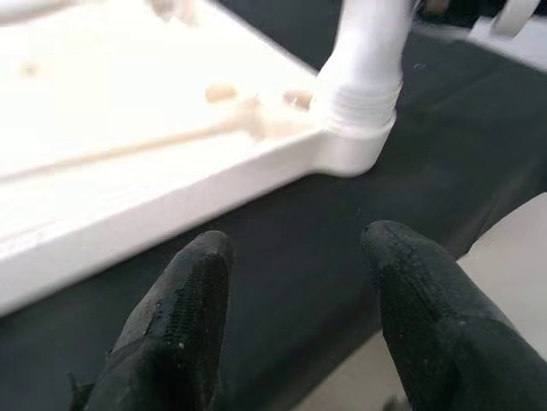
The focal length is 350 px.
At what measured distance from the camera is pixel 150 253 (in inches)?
7.92

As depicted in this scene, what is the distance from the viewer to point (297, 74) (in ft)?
0.837

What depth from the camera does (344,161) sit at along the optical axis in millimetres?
249

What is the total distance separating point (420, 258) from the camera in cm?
7.4

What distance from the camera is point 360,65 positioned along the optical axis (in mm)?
209

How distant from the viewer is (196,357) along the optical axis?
0.063 meters

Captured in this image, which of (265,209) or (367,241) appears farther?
(265,209)

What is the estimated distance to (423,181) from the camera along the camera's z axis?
0.267 m

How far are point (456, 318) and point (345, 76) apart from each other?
0.185 meters

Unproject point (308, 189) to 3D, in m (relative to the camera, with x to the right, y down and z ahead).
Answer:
(0.023, -0.012, 0.249)

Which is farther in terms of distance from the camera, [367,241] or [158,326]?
[367,241]

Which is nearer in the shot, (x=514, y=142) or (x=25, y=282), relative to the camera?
(x=25, y=282)

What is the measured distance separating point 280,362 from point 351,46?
18.2 centimetres

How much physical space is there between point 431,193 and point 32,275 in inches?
10.10

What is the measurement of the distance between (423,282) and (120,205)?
15.1cm

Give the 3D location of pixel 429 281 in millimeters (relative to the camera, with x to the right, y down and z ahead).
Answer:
(30, 15, 68)

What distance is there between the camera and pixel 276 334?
0.182 metres

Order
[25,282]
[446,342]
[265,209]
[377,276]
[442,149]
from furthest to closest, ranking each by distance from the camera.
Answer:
[442,149] > [265,209] > [25,282] > [377,276] > [446,342]

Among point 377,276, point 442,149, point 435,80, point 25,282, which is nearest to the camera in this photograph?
point 377,276

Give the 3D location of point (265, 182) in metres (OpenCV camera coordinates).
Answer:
(-0.007, -0.016, 0.229)

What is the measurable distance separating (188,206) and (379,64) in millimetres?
142

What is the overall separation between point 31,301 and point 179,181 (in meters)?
0.098

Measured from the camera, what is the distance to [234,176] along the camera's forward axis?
20.5 centimetres
